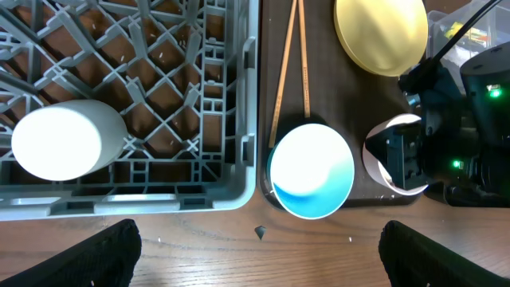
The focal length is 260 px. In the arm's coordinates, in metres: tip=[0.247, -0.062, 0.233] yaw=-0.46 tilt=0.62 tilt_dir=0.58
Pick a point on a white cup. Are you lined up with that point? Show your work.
White cup: pixel (69, 135)
Where the gripper would land if lowered straight down: (191, 183)
Error right in the image ≈ -0.099 m
Error up in the image ≈ 0.045 m
Image right, in the arm's axes = (cos(yaw), sin(yaw)) = (cos(-0.46), sin(-0.46)) = (0.896, -0.444)
Image up, in the arm's axes = (-sin(yaw), cos(yaw)) = (0.444, 0.896)
Move = error right × image right + error up × image up = -0.099 × (0.896, -0.444) + 0.045 × (0.444, 0.896) = (-0.069, 0.084) m
Target = tip + move = (0.247, -0.062) + (-0.069, 0.084) = (0.178, 0.022) m
Distance to move = √((-0.069)² + 0.084²) = 0.109 m
Lined up (within 0.02 m)? 0.109 ≥ 0.02, so no
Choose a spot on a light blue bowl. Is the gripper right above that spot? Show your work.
Light blue bowl: pixel (311, 163)
Where the gripper would land if lowered straight down: (191, 183)
Error right in the image ≈ 0.165 m
Error up in the image ≈ 0.025 m
Image right, in the arm's axes = (cos(yaw), sin(yaw)) = (cos(-0.46), sin(-0.46)) = (0.896, -0.444)
Image up, in the arm's axes = (-sin(yaw), cos(yaw)) = (0.444, 0.896)
Move = error right × image right + error up × image up = 0.165 × (0.896, -0.444) + 0.025 × (0.444, 0.896) = (0.159, -0.051) m
Target = tip + move = (0.247, -0.062) + (0.159, -0.051) = (0.406, -0.113) m
Distance to move = √(0.159² + (-0.051)²) = 0.167 m
Lined up (within 0.02 m)? 0.167 ≥ 0.02, so no
